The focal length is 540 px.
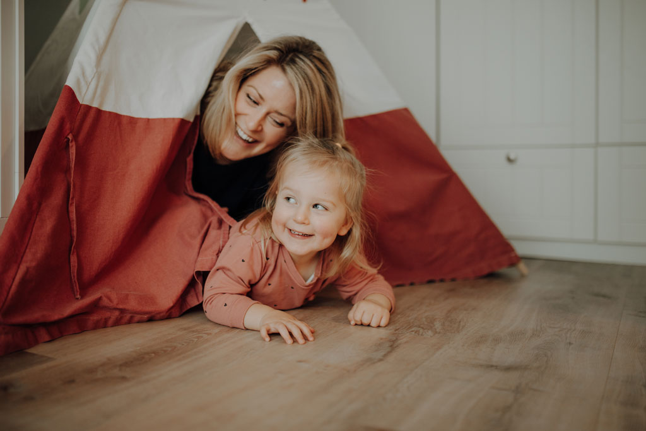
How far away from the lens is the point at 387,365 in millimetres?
827

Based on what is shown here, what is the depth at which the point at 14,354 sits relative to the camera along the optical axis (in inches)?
33.0

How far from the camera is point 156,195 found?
45.9 inches

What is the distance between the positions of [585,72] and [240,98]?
1170mm

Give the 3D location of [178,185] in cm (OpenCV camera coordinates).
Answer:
(-33, -7, 123)

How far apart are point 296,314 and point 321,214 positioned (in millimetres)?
238

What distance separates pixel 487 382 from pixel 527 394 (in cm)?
6

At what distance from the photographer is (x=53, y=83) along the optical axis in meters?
1.27

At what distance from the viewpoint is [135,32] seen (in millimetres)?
1114

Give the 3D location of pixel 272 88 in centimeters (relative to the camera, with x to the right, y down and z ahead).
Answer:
(-11, -28, 121)

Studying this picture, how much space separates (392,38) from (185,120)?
117 cm

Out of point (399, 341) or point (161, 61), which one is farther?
point (161, 61)

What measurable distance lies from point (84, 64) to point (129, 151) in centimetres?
18

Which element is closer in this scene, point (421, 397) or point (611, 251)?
point (421, 397)

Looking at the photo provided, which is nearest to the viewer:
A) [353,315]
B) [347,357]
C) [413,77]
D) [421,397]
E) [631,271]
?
[421,397]

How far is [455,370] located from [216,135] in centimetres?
75

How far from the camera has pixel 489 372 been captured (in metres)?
0.80

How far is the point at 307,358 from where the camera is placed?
85 cm

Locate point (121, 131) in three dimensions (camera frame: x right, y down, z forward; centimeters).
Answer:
(-39, -16, 106)

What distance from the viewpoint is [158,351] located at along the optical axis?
2.85 ft

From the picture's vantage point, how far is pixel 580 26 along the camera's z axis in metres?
1.74

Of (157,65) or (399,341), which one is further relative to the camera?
(157,65)

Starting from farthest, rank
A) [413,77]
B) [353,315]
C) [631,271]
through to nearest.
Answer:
[413,77]
[631,271]
[353,315]
